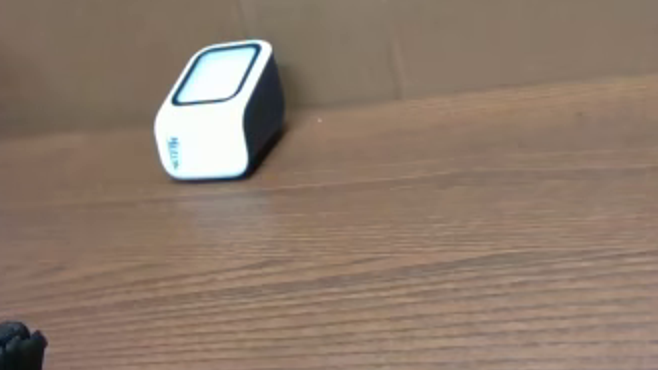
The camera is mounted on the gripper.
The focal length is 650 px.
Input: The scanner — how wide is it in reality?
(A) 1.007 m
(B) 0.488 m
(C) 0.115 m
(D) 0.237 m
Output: C
